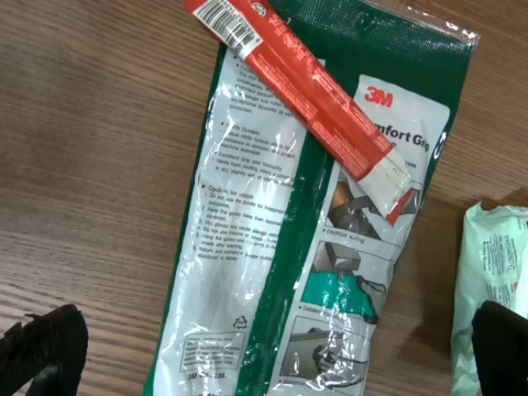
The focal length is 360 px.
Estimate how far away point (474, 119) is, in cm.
22.2
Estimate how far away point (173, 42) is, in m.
0.185
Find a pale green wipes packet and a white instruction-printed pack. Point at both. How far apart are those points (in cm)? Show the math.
Pale green wipes packet: pixel (515, 237), depth ≈ 20.6 cm
White instruction-printed pack: pixel (290, 246), depth ≈ 20.0 cm
Difference in the image plane ≈ 13.1 cm
Depth difference = 20.6 - 20.0 = 0.6 cm
Straight-line distance = √(difference in the image plane² + depth difference²) = √(13.1² + 0.6²) = 13.1 cm
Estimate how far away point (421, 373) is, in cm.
24.0
